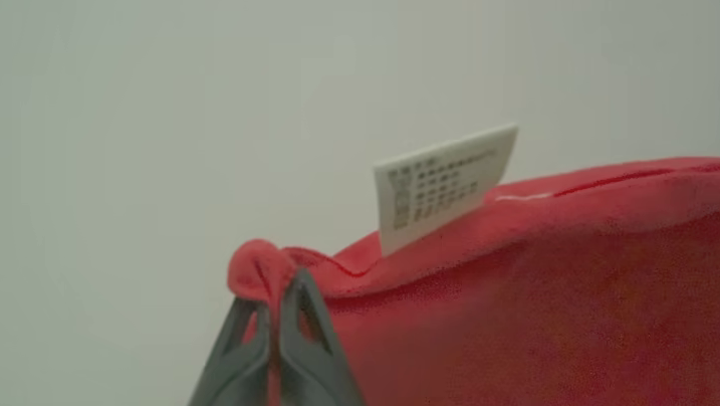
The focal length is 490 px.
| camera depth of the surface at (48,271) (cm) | 31.2 |
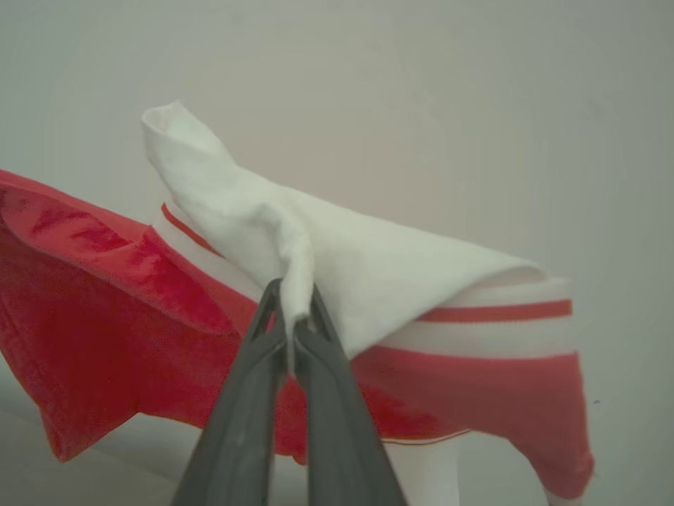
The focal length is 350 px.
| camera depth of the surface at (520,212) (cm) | 36.9 |
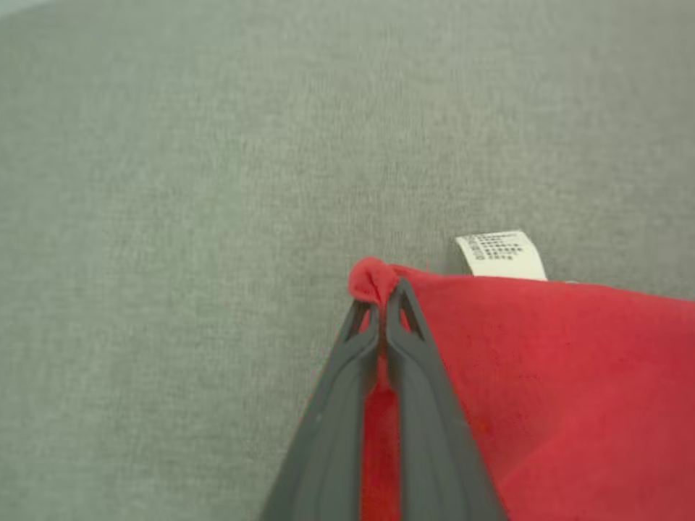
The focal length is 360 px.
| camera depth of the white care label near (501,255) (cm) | 12.3 |
